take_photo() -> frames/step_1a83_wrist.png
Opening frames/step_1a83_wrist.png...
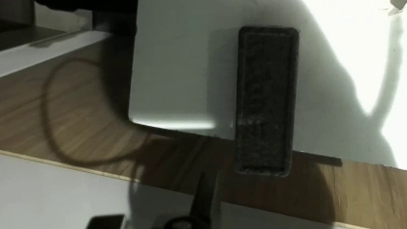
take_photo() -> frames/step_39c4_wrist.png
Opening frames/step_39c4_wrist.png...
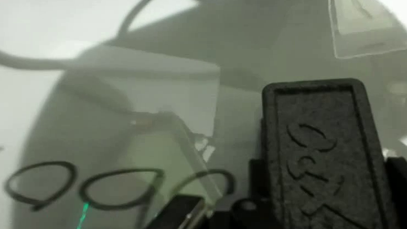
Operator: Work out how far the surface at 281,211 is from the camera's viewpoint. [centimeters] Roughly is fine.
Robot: 14 centimeters
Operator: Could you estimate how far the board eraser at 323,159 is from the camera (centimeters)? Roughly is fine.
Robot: 15 centimeters
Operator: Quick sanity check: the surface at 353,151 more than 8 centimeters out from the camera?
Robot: Yes
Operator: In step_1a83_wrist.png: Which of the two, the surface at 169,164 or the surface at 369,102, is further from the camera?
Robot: The surface at 169,164
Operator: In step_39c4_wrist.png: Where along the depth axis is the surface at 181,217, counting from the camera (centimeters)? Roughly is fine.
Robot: 11 centimeters
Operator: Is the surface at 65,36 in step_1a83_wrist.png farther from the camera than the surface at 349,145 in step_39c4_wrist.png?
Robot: Yes
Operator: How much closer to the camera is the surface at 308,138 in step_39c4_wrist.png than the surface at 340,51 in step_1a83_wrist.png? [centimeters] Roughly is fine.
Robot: 19 centimeters
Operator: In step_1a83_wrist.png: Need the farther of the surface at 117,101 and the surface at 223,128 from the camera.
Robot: The surface at 117,101
